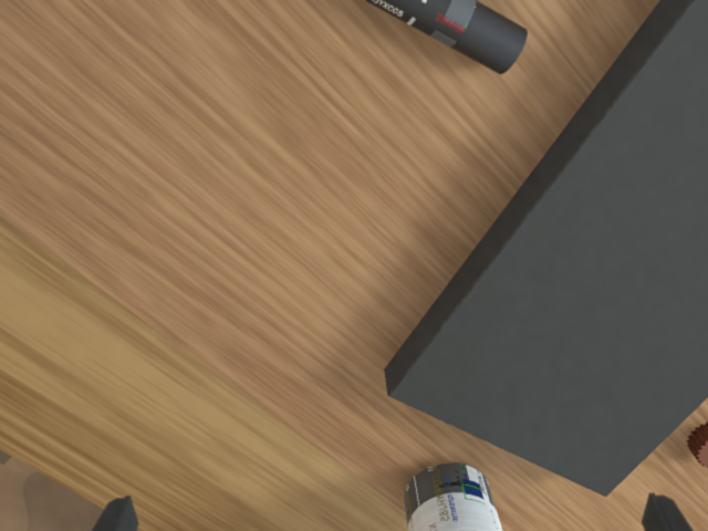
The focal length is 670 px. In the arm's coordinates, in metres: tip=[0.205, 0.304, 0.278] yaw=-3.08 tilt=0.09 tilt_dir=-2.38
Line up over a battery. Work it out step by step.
Battery: pixel (464, 28)
Going straight down, the gripper lands at: (345, 131)
Error right in the image: about 0.050 m
Error up in the image: about 0.047 m
Image right, in the arm's axes = (cos(yaw), sin(yaw)) = (cos(-3.08), sin(-3.08)) = (-0.998, -0.062)
Image up, in the arm's axes = (-sin(yaw), cos(yaw)) = (0.062, -0.998)
Move = error right * image right + error up * image up = 0.050 * (-0.998, -0.062) + 0.047 * (0.062, -0.998) = (-0.047, -0.050) m
Goal = tip + move = (0.205, 0.304) + (-0.047, -0.050) = (0.158, 0.254) m
Distance to move = sqrt((-0.047)^2 + (-0.050)^2) = 0.069 m
Lined up to begin with (within 0.02 m)? 0.069 >= 0.02, so no
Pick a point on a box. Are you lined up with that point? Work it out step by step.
Box: pixel (638, 248)
Going straight down, the gripper lands at: (345, 131)
Error right in the image: about 0.136 m
Error up in the image: about -0.054 m
Image right, in the arm's axes = (cos(yaw), sin(yaw)) = (cos(-3.08), sin(-3.08)) = (-0.998, -0.062)
Image up, in the arm's axes = (-sin(yaw), cos(yaw)) = (0.062, -0.998)
Move = error right * image right + error up * image up = 0.136 * (-0.998, -0.062) + (-0.054) * (0.062, -0.998) = (-0.139, 0.045) m
Goal = tip + move = (0.205, 0.304) + (-0.139, 0.045) = (0.066, 0.349) m
Distance to move = sqrt((-0.139)^2 + 0.045^2) = 0.146 m
Lined up (within 0.02 m)? 0.146 >= 0.02, so no
